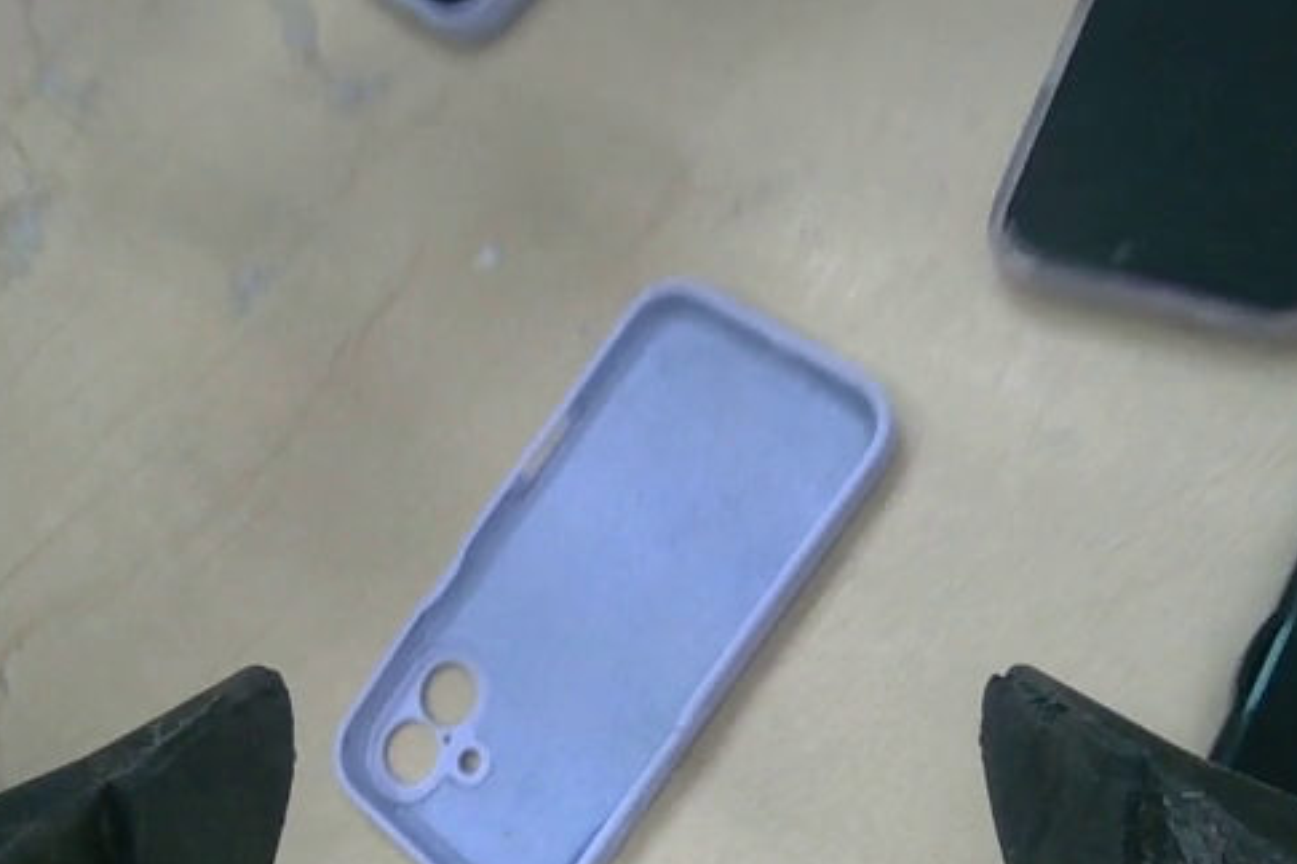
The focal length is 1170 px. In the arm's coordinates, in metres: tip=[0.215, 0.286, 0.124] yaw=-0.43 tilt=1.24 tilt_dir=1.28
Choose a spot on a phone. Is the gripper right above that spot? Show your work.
Phone: pixel (1215, 132)
Spot straight below the gripper: (842, 797)
Offset right in the image: about 0.092 m
Offset up in the image: about 0.136 m
Image right, in the arm's axes = (cos(yaw), sin(yaw)) = (cos(-0.43), sin(-0.43)) = (0.909, -0.417)
Image up, in the arm's axes = (-sin(yaw), cos(yaw)) = (0.417, 0.909)
Move = offset right * image right + offset up * image up = 0.092 * (0.909, -0.417) + 0.136 * (0.417, 0.909) = (0.140, 0.085) m
Goal = tip + move = (0.215, 0.286) + (0.140, 0.085) = (0.355, 0.371) m
Length of the move = sqrt(0.140^2 + 0.085^2) = 0.164 m
Lined up (within 0.02 m)? 0.164 >= 0.02, so no
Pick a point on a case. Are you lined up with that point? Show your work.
Case: pixel (701, 461)
Spot straight below the gripper: (842, 797)
Offset right in the image: about -0.029 m
Offset up in the image: about 0.082 m
Image right, in the arm's axes = (cos(yaw), sin(yaw)) = (cos(-0.43), sin(-0.43)) = (0.909, -0.417)
Image up, in the arm's axes = (-sin(yaw), cos(yaw)) = (0.417, 0.909)
Move = offset right * image right + offset up * image up = -0.029 * (0.909, -0.417) + 0.082 * (0.417, 0.909) = (0.008, 0.087) m
Goal = tip + move = (0.215, 0.286) + (0.008, 0.087) = (0.223, 0.373) m
Length of the move = sqrt(0.008^2 + 0.087^2) = 0.087 m
Lined up (within 0.02 m)? 0.087 >= 0.02, so no
